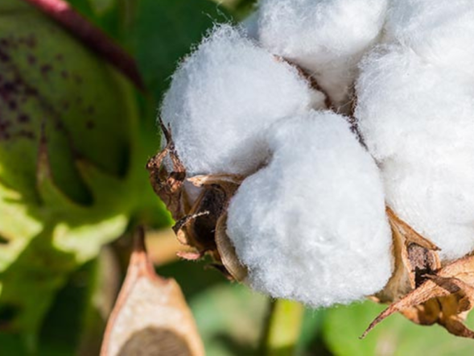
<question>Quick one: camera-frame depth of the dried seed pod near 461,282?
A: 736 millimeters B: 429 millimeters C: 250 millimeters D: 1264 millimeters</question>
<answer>C</answer>
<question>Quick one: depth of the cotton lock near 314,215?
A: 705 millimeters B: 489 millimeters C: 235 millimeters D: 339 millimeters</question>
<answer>C</answer>
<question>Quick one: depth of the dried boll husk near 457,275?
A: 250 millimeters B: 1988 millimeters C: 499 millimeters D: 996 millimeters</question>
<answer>A</answer>
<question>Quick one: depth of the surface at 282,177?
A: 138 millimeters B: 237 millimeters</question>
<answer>B</answer>
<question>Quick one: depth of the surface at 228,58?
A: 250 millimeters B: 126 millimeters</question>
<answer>A</answer>
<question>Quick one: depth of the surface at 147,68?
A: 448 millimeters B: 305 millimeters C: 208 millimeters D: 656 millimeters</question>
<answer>B</answer>
